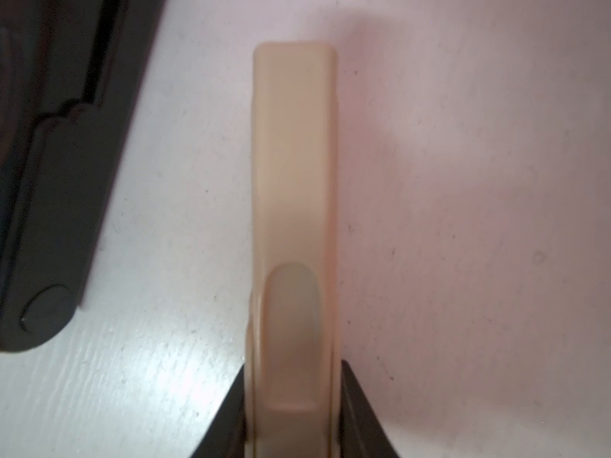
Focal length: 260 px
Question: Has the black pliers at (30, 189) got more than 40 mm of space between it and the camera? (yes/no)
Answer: Yes

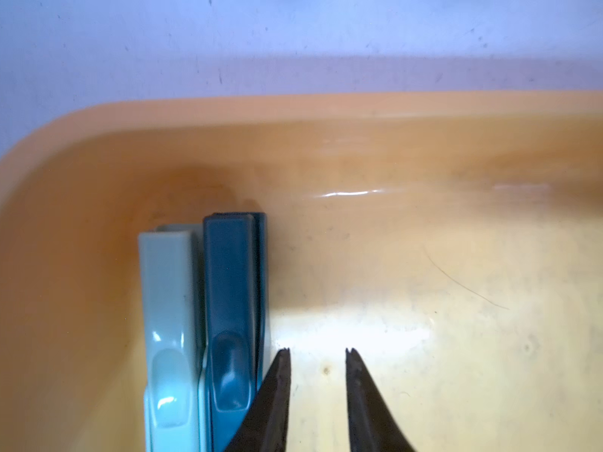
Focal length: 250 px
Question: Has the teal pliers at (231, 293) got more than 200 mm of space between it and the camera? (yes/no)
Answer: No

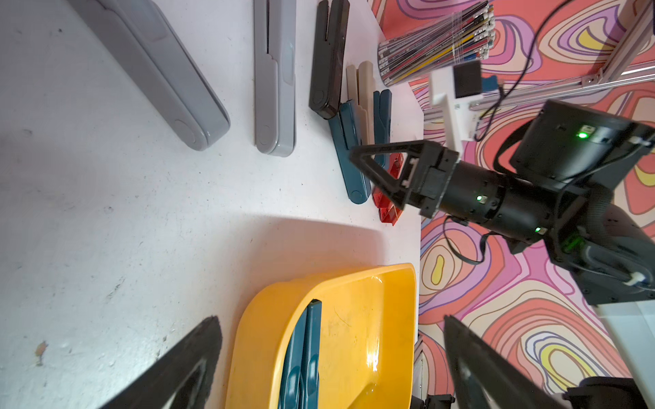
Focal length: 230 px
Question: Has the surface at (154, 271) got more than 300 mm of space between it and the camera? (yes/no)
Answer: No

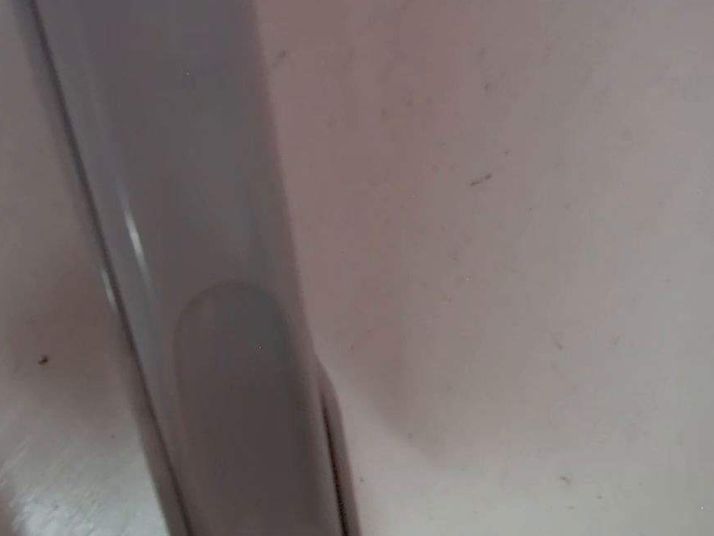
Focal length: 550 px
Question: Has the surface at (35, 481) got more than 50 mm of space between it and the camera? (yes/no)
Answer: Yes

